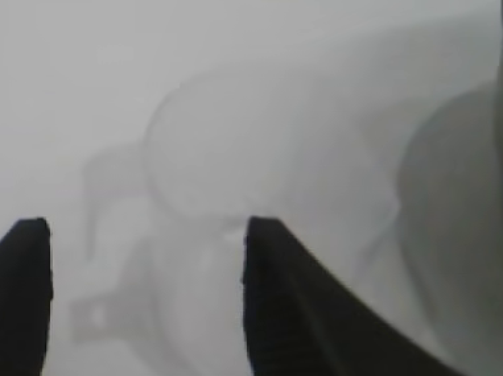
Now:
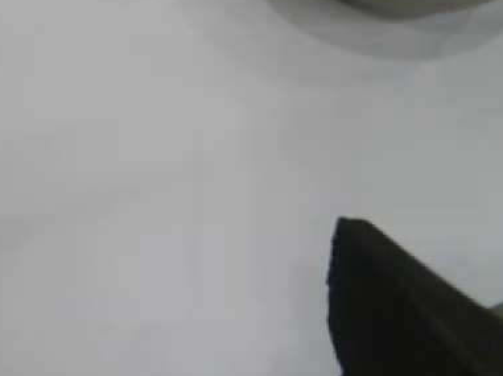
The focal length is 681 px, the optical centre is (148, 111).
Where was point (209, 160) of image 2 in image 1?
out of view
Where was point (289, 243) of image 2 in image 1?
out of view
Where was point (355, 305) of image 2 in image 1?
on the gripper
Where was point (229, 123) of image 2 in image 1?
out of view
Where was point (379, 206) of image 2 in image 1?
out of view
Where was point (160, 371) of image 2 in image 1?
out of view
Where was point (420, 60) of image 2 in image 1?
out of view
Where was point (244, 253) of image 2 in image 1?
out of view
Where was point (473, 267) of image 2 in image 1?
out of view
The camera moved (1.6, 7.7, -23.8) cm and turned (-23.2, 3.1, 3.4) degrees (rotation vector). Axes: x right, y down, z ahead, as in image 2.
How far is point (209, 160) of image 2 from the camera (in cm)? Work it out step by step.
Same point in image 1: out of view, so can't triangulate
Depth ≈ 41.7 cm
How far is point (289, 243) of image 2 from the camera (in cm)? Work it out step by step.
Same point in image 1: out of view, so can't triangulate
Depth ≈ 39.5 cm
